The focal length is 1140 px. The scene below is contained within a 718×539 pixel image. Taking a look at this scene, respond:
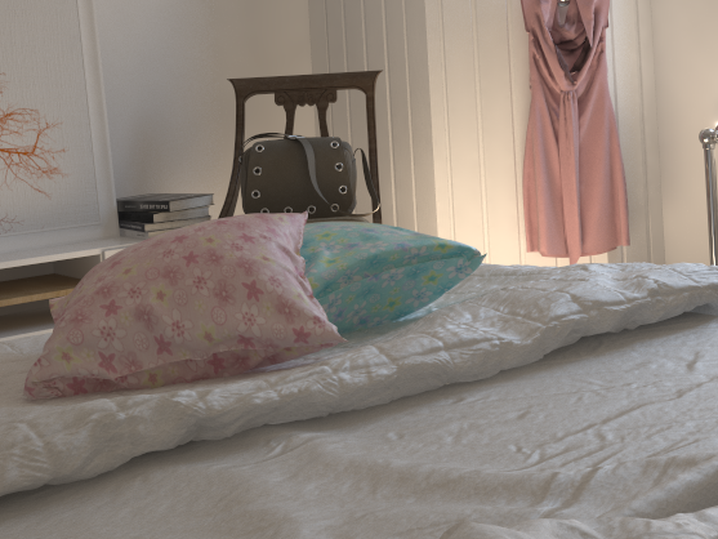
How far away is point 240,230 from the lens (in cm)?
148

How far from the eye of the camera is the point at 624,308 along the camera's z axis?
60.0 inches

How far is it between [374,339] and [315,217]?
167cm

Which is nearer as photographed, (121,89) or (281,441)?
(281,441)

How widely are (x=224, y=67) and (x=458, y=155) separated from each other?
0.84 metres

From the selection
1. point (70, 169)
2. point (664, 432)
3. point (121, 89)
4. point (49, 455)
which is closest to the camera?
point (49, 455)

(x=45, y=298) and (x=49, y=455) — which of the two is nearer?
(x=49, y=455)

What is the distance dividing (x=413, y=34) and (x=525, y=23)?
1.19 feet

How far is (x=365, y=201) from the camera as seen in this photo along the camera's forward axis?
150 inches

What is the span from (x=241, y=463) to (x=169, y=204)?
2.20 meters

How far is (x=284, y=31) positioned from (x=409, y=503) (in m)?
3.02

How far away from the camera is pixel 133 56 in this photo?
11.5ft

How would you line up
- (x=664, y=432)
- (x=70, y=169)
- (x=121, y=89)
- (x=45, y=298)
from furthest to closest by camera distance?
(x=121, y=89)
(x=70, y=169)
(x=45, y=298)
(x=664, y=432)

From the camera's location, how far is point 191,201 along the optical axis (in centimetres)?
333

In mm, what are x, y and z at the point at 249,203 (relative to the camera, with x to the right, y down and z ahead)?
(-302, -184, 3160)

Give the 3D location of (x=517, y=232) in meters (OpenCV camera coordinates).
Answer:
(0.49, -0.11, 3.51)

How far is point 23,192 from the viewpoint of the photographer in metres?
3.20

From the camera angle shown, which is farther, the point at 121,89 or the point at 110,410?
the point at 121,89

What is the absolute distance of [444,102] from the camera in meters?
3.48

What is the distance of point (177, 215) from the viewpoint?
10.8 ft

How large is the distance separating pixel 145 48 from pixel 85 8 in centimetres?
27

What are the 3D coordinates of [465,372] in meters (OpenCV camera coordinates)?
(0.13, 0.12, 1.36)

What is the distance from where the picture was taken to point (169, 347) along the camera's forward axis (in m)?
1.35
